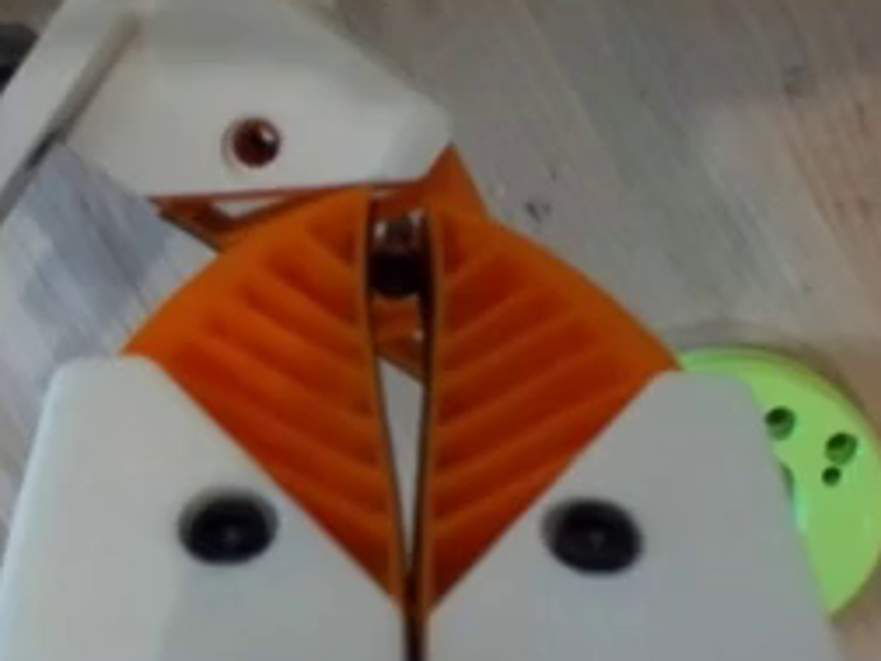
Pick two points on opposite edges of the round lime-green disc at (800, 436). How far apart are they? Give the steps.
Physical span ≈ 7.2 cm
Endpoints: (750, 351), (875, 561)
Apparent span = √((875 − 750)² + (561 − 351)²) = 244 px
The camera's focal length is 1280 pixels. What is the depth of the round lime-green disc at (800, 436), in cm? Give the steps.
Depth = focal length × physical span ÷ apparent span = 1280 × 7.2 ÷ 244 = 37.8 cm
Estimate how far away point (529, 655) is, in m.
0.104
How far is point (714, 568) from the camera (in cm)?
11.3
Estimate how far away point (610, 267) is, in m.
0.384
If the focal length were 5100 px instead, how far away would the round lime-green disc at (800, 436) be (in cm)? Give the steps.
Depth = focal length × physical span ÷ apparent span = 5100 × 7.2 ÷ 244 = 150.5 cm
